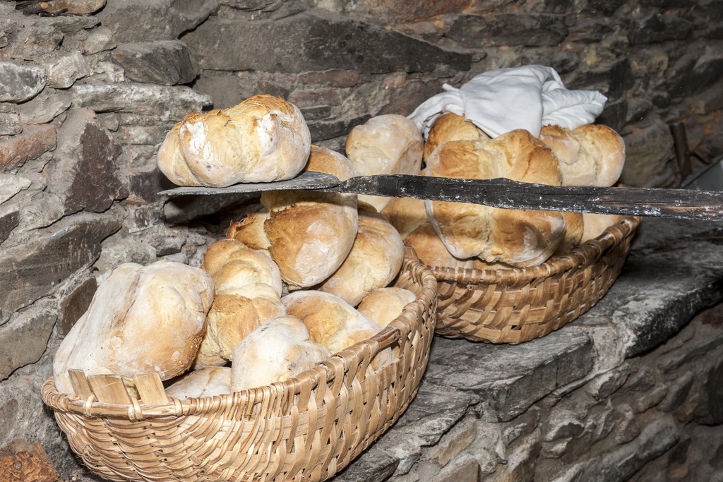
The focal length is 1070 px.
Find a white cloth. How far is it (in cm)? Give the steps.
Pixel: (512, 102)
Edge pixels: (409, 116), (606, 98)
Apparent size = sqrt((606 - 409)^2 + (116 - 98)^2) = 198 px
True size: about 37.0 cm
Depth = focal length * true size / apparent size = 1070 * 37.0 / 198 = 199.9 cm
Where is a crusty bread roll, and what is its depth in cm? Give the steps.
Pixel: (138, 323)
Edge pixels: (53, 372), (212, 282)
Apparent size = sqrt((212 - 53)^2 + (372 - 282)^2) = 183 px
True size: about 24.7 cm
Depth = focal length * true size / apparent size = 1070 * 24.7 / 183 = 144.4 cm
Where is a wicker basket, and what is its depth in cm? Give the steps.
Pixel: (531, 291)
Edge pixels: (437, 324), (629, 250)
Apparent size = sqrt((629 - 437)^2 + (324 - 250)^2) = 206 px
True size: about 34.4 cm
Depth = focal length * true size / apparent size = 1070 * 34.4 / 206 = 178.7 cm
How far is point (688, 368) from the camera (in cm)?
213.8
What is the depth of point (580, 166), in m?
1.90
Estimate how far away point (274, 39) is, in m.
1.87
